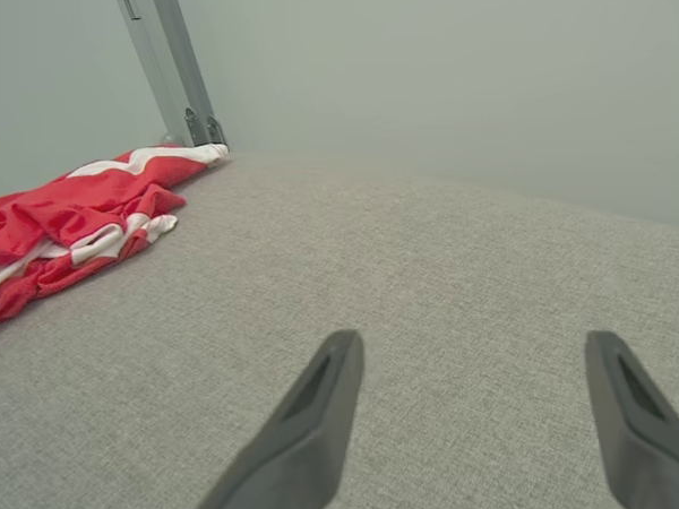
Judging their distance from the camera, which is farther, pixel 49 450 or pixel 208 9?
pixel 208 9

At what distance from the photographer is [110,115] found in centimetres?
101.6

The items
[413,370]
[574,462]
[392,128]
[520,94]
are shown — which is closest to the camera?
[574,462]

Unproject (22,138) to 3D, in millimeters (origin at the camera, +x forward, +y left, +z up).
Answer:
(934, 459, 168)

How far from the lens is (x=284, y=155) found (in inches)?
23.16

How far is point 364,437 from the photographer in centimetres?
23.9

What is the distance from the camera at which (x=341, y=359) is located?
9.9cm

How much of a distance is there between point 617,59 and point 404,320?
46.6 cm

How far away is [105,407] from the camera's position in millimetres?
296

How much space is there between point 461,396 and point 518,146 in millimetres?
555

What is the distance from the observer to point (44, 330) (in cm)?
37.0

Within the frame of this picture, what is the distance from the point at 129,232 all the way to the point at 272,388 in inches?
7.80

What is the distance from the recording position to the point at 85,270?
408 millimetres

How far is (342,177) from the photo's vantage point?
1.666 ft

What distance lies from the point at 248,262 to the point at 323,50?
0.600m

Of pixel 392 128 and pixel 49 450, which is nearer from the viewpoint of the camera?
pixel 49 450

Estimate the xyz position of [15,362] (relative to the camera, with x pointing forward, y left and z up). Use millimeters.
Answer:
(348, 179, -62)

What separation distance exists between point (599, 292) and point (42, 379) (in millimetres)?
304

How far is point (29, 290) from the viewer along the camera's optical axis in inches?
15.41

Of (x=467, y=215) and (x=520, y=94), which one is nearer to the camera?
(x=467, y=215)

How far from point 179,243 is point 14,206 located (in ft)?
0.347

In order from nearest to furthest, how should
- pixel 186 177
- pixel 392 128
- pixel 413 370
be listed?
pixel 413 370, pixel 186 177, pixel 392 128

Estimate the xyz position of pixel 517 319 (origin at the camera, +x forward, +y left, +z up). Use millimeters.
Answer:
(282, -92, -34)
